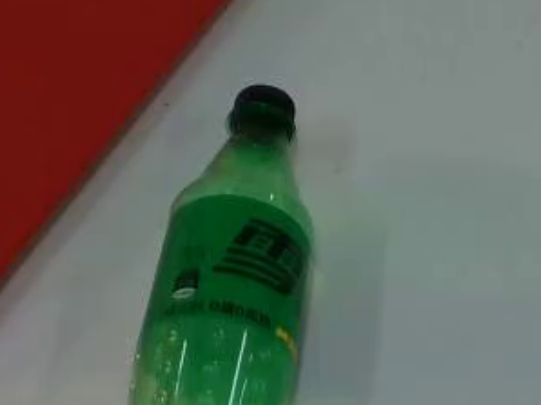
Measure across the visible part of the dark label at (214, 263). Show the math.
Physical span ≈ 5.7 cm
Edge pixels: (163, 250), (302, 285)
Span in the image = √((302 − 163)² + (285 − 250)²) = 143 px
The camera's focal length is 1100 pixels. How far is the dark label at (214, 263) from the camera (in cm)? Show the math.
Distance = focal length × physical span / span in the image = 1100 × 5.7 / 143 = 43.8 cm
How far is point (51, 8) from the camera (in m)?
0.611
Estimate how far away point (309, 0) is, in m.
0.615
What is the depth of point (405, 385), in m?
0.454
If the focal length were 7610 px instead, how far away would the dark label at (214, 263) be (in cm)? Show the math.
Distance = focal length × physical span / span in the image = 7610 × 5.7 / 143 = 303.3 cm
